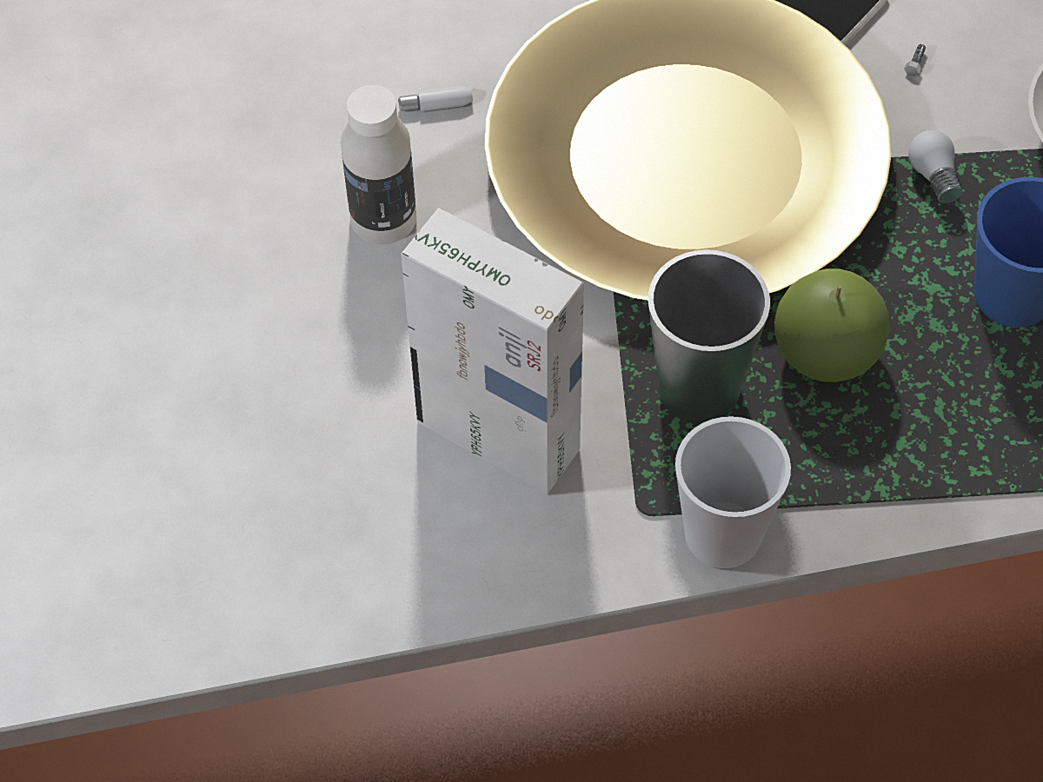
Q: Hey, which is nearer the camera, the box seen at <494, 348> or pixel <689, 87>?
A: box seen at <494, 348>
Q: The plate seen at <687, 139> further away than pixel <526, 270>?
A: yep
Q: Is the bottle seen at <378, 167> located more distant from the camera compared to pixel <70, 765>?
A: nope
Q: How far from the camera would you say the cup seen at <729, 482> is, in m? Roughly is fine.
A: 1.3
Q: is pixel <1028, 361> more distant from the lens than pixel <587, 778>
A: nope
Q: Roughly how far is the cup seen at <729, 482> from pixel <689, 87> in the actual scene, in m? Roughly is fine.
A: 0.3
Q: Pixel <949, 381>: more than 0.77 m from the lens or not?
A: yep
